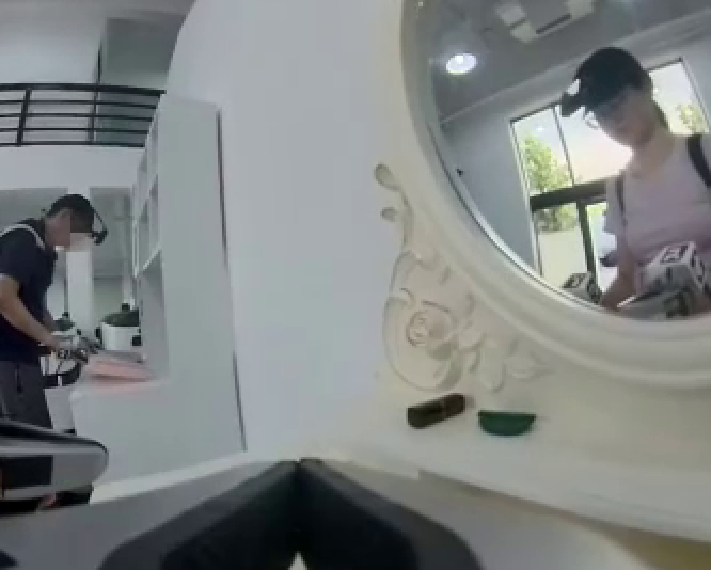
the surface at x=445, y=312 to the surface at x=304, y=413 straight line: 20.3 inches
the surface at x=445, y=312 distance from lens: 14.9 inches
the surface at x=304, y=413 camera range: 29.4 inches
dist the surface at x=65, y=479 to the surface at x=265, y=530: 6.0 inches
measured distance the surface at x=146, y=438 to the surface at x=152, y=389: 7.5 inches
